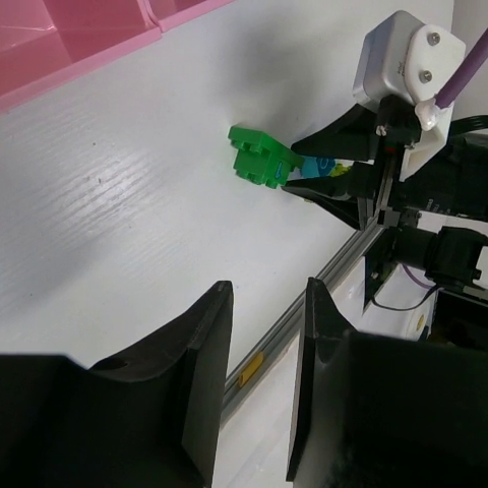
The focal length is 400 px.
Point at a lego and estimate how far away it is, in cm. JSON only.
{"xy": [263, 162], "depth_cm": 29.9}
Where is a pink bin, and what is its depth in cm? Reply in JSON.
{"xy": [11, 50], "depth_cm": 17.6}
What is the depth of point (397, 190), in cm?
25.2
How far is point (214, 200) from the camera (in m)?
0.310
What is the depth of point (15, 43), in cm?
17.8
